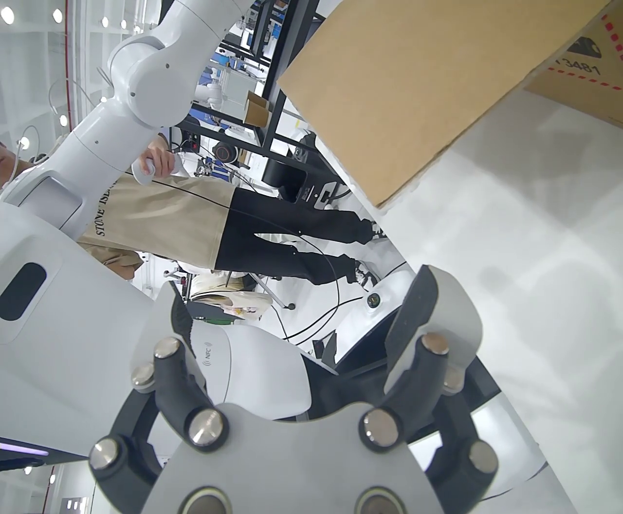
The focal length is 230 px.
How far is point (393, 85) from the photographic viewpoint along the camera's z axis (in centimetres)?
11.7

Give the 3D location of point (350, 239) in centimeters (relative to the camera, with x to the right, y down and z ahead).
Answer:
(24.0, -9.1, 123.2)

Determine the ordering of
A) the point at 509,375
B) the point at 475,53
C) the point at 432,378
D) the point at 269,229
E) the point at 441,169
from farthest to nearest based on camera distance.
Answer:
the point at 269,229
the point at 441,169
the point at 509,375
the point at 475,53
the point at 432,378

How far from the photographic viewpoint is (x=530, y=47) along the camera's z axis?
73mm

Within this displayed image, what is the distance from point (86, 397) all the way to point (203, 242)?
677 millimetres

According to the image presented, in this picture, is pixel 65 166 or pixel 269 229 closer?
pixel 65 166

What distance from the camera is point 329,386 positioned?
0.586m

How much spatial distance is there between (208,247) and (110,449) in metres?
0.869

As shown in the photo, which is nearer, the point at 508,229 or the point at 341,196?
the point at 508,229

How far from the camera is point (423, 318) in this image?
3.19 inches

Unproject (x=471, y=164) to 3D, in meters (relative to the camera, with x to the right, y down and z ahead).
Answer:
(0.197, -0.110, 0.266)

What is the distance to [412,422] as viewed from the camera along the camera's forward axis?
6.1 centimetres

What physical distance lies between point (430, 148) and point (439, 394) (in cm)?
8.8

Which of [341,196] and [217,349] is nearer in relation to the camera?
[217,349]

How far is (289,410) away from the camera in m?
0.406

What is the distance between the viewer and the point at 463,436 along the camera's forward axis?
0.223 ft

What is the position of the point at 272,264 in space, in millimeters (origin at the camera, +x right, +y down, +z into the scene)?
(-146, 36, 1065)

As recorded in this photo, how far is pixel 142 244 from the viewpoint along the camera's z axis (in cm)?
81.0

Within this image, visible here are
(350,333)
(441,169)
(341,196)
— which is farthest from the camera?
(341,196)

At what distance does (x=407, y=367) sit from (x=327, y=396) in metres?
0.578

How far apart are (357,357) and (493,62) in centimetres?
75.7

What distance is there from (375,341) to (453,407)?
26.61 inches

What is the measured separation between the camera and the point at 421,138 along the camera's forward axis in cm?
9.6
